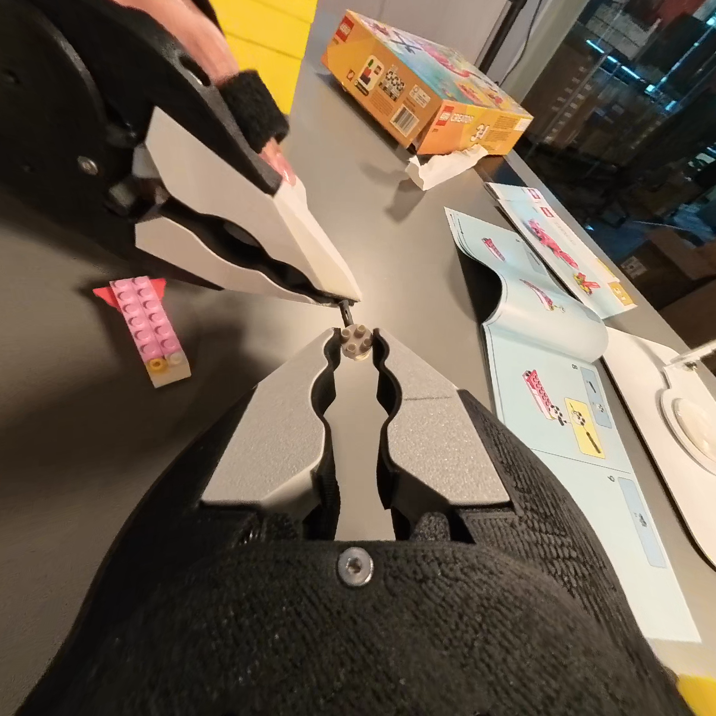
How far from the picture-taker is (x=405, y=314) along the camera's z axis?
0.232 meters

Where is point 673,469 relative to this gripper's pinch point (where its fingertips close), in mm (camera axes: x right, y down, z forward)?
(260, 105, 94)

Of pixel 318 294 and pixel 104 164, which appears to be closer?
pixel 104 164

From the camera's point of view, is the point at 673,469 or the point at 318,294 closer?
the point at 318,294

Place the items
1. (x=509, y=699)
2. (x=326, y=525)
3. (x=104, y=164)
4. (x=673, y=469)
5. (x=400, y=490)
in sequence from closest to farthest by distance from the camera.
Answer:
(x=509, y=699) → (x=400, y=490) → (x=104, y=164) → (x=326, y=525) → (x=673, y=469)

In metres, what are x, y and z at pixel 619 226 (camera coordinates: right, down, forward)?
(2.655, -1.336, 3.045)

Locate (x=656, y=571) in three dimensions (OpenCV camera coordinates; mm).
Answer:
(192, 137, 193)

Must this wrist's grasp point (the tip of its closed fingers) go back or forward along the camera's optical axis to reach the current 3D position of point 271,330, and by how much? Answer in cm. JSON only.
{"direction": "forward", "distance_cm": 3.0}

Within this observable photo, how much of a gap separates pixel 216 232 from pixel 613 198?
4.241 metres

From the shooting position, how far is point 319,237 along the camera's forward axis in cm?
13.0

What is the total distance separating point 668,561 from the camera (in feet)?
0.656

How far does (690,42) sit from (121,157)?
489.9 centimetres

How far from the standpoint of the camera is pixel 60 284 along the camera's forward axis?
0.153 m

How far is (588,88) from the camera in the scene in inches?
107.61

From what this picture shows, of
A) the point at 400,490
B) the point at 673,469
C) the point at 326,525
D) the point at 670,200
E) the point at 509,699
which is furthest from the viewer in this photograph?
the point at 670,200

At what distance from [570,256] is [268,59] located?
0.406 m

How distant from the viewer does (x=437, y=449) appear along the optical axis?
7.5 centimetres

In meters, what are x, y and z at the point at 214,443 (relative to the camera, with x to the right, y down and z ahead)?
(-0.037, 0.022, 0.078)

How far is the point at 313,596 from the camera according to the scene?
0.153ft

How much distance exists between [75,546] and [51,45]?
15.5 centimetres

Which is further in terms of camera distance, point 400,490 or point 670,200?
point 670,200

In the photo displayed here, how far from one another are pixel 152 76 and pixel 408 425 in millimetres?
123

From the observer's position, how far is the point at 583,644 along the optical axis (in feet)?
0.137

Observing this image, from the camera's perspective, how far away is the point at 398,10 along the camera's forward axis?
227.9 cm

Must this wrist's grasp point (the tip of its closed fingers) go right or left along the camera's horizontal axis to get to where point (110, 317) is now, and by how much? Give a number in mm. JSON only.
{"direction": "left", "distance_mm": 126}

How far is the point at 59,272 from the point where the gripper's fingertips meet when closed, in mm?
158

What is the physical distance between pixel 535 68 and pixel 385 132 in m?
3.519
